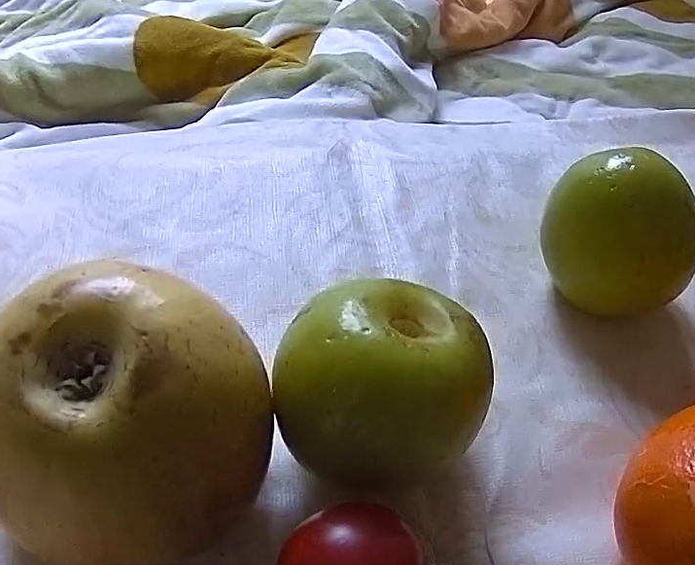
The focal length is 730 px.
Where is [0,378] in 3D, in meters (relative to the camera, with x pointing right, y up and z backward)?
(-0.066, -0.016, -0.126)

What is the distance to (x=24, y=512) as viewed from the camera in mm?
126

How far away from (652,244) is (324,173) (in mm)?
116

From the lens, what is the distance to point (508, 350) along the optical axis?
20.7cm

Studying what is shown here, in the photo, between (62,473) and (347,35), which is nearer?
(62,473)

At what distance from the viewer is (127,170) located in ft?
0.85

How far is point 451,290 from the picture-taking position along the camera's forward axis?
0.731 ft

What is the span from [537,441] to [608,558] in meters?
0.04

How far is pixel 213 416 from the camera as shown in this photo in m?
0.14

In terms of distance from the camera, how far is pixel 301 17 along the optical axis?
2.407 feet

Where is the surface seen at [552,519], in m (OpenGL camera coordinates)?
(0.052, -0.058, -0.169)

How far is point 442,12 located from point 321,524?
672mm

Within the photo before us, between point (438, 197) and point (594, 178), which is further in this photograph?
point (438, 197)

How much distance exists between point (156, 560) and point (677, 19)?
3.155 ft

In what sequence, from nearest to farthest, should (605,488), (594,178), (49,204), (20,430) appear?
(20,430)
(605,488)
(594,178)
(49,204)

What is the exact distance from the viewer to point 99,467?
12.3cm

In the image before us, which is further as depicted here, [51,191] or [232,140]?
[232,140]

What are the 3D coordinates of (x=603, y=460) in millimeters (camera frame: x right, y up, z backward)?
(69, -46, -183)

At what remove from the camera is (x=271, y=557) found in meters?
0.16

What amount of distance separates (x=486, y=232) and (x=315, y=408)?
0.384ft

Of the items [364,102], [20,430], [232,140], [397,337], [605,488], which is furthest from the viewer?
[364,102]

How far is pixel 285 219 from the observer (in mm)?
240

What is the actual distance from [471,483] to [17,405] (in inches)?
4.32
